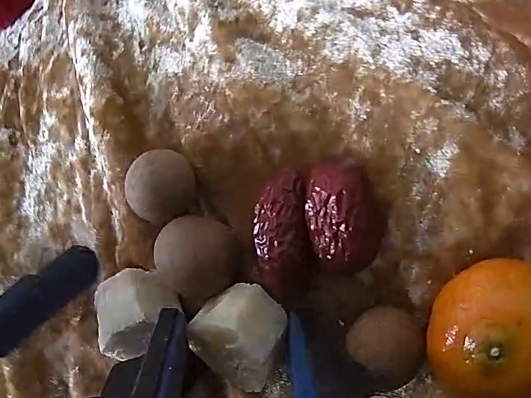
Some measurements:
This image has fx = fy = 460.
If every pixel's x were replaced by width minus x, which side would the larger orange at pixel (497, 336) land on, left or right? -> left
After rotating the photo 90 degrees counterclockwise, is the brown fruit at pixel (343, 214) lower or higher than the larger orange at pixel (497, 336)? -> lower
